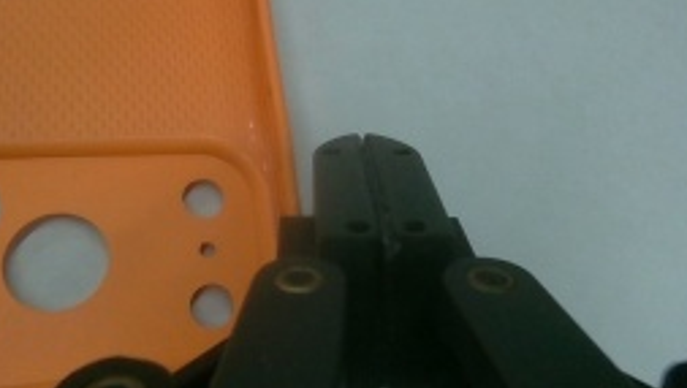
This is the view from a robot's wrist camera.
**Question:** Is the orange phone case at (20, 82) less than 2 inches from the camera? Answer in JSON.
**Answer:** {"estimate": false}

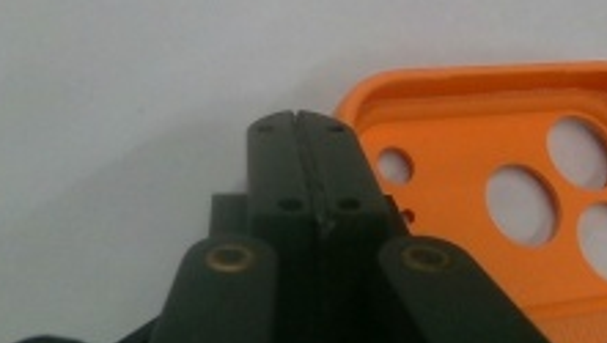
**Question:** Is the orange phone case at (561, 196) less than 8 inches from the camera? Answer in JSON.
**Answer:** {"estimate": true}

